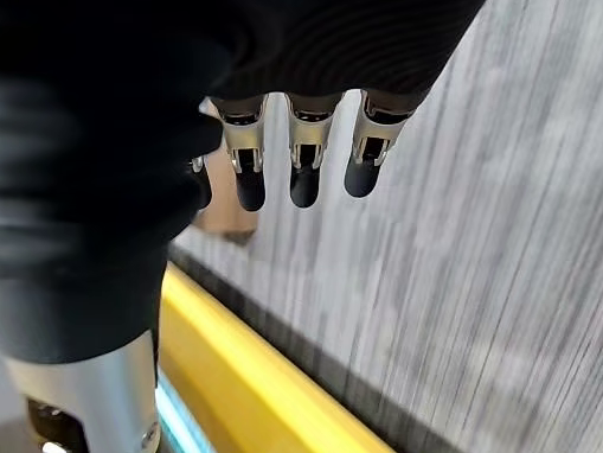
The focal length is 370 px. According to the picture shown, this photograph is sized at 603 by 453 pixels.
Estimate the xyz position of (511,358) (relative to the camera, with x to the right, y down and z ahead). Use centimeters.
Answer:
(29.5, 18.7, 52.7)

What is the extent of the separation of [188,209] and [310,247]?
0.72 meters

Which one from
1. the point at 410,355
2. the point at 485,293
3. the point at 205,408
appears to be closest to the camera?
the point at 485,293

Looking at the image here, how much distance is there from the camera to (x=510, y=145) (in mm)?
509

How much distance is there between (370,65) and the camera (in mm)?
85

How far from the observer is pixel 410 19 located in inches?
2.94

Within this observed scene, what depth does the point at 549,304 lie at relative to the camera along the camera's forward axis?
19.32 inches

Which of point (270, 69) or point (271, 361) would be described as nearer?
point (270, 69)

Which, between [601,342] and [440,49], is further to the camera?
[601,342]

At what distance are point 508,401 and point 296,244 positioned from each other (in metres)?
0.47

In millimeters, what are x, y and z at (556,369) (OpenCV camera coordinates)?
(332, 187, 489)

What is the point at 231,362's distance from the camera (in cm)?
73.0

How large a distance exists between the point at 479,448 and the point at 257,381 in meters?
0.38

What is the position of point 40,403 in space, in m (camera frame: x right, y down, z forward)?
(-0.047, 0.032, 0.063)

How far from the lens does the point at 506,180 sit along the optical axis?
51.6 cm

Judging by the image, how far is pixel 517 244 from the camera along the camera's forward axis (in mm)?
512

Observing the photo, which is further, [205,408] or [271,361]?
[205,408]

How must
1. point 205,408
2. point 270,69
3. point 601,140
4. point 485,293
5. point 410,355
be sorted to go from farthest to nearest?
1. point 205,408
2. point 410,355
3. point 485,293
4. point 601,140
5. point 270,69

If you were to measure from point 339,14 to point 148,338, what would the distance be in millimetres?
69

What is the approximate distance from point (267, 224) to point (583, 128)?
23.20 inches

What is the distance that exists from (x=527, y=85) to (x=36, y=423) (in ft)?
1.88

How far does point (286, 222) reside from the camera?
82.7 centimetres

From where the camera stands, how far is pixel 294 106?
133mm
